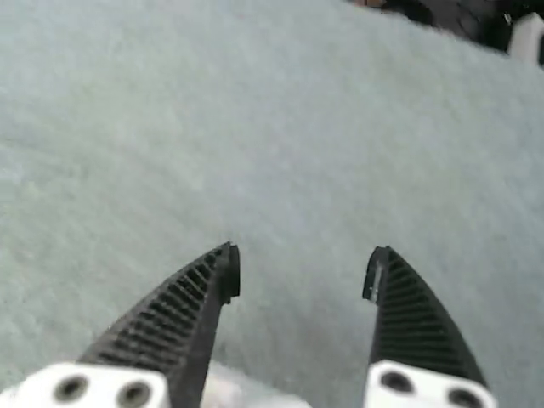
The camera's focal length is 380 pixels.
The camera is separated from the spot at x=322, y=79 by 40.4 cm.
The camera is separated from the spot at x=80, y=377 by 7.1 cm.
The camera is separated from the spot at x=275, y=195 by 36.6 cm.
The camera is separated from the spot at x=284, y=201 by 36.5 cm.
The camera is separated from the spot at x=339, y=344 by 32.8 cm.
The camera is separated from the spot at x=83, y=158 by 38.0 cm.
